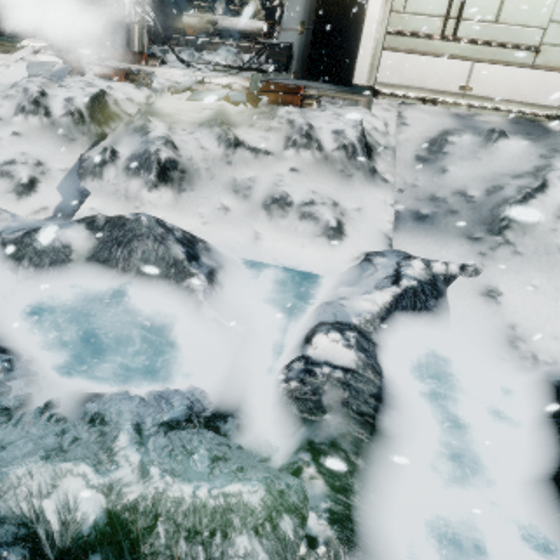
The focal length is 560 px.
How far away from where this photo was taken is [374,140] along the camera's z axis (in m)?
10.5

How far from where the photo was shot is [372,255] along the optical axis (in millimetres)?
8397

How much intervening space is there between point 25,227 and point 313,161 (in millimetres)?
4804

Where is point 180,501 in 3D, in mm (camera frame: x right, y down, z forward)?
(-797, 1664, 4528)

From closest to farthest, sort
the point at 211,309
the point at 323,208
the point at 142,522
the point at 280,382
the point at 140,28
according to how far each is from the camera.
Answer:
the point at 142,522 < the point at 280,382 < the point at 211,309 < the point at 323,208 < the point at 140,28

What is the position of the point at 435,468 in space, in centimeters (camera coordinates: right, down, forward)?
(145, 176, 606)

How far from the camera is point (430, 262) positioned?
27.4 ft

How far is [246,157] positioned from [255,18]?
1085 centimetres

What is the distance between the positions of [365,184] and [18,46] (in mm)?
8928

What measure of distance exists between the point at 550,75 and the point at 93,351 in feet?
33.9

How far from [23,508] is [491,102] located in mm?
11364

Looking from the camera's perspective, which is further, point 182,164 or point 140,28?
point 140,28

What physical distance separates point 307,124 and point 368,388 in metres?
5.05

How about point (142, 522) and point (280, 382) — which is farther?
point (280, 382)

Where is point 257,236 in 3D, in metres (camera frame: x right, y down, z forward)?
(-0.38, -0.70, 8.47)

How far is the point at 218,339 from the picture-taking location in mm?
6819

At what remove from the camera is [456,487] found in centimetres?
599

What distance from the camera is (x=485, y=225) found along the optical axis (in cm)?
888

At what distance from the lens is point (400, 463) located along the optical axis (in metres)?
5.89

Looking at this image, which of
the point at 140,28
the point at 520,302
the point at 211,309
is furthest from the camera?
the point at 140,28

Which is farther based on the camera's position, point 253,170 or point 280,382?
point 253,170

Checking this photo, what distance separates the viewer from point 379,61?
1192cm

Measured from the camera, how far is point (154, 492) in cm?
453
